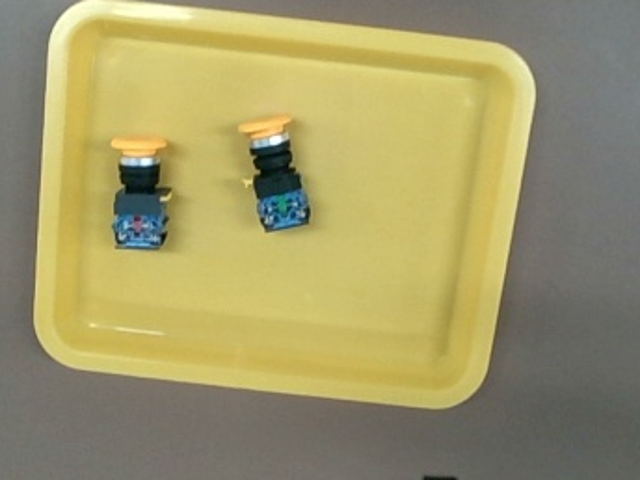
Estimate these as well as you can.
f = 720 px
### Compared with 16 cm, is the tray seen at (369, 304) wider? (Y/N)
Y

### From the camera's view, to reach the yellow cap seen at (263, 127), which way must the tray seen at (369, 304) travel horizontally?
left

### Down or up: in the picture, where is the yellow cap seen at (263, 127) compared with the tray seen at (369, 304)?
up

